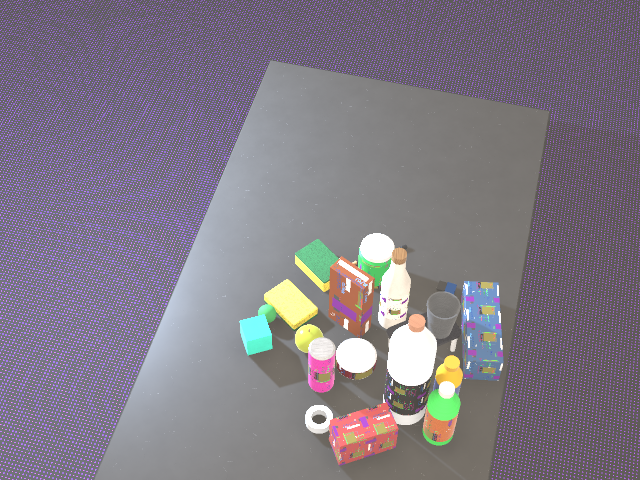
Q1. Tell me the distance from the camera to the bottle seen at (409, 370). A rough figure will do.
A1. about 6 ft

Q2. is pixel (45, 206) behind the block seen at (256, 334) depth-wise
(Y/N)
A2. Y

Q3. Work out whether pixel (75, 196) or pixel (161, 351) is the more distant one.
A3. pixel (75, 196)

Q4. What depth does the camera see the can seen at (356, 358) at? A rough figure will do.
A4. about 7 ft

Q5. Please report the distance between the lens and pixel (463, 123). A rough figure will do.
A5. about 9 ft

